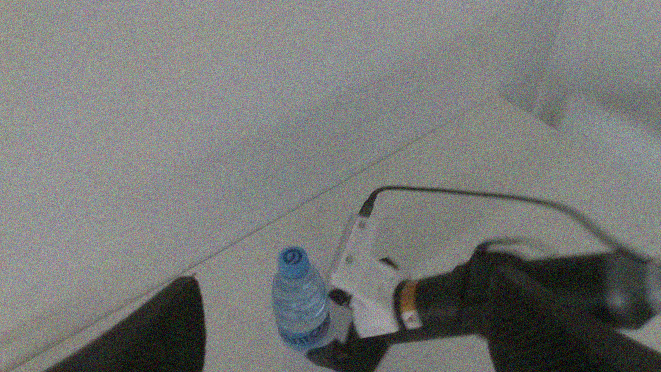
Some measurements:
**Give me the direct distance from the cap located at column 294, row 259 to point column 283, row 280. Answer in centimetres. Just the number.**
2.6

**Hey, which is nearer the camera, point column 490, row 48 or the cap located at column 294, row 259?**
cap located at column 294, row 259

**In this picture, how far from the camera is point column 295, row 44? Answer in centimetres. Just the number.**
56.7

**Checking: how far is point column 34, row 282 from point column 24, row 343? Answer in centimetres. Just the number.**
10.4

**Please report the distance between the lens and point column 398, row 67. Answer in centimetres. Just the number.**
70.3

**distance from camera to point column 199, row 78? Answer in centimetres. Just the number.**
51.5

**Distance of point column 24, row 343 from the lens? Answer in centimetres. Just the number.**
58.3

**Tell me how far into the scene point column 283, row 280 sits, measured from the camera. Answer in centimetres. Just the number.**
49.4

